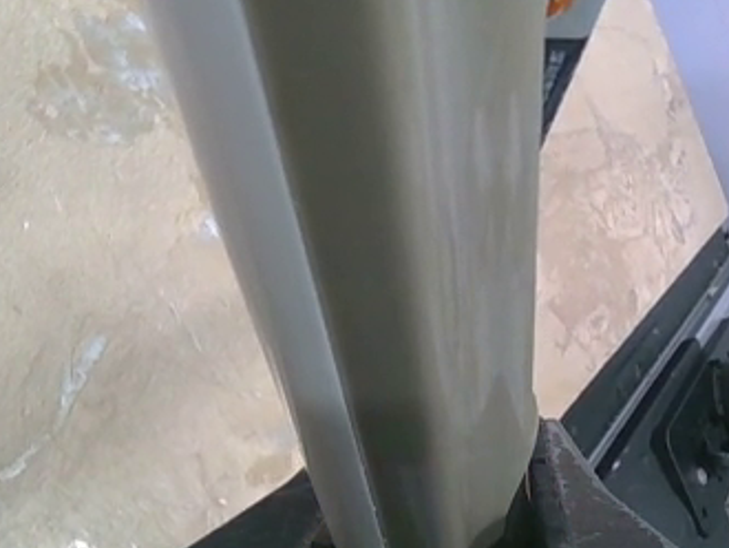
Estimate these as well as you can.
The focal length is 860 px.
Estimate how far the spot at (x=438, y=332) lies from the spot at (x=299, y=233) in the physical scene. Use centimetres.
around 1.6 centimetres
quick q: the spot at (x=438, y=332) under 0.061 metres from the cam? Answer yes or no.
no
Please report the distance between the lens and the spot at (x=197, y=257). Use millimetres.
around 272 millimetres
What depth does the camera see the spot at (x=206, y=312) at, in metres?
around 0.267 metres
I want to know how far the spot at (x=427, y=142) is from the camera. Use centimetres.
around 6.4 centimetres
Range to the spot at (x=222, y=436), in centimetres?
around 25.8 centimetres
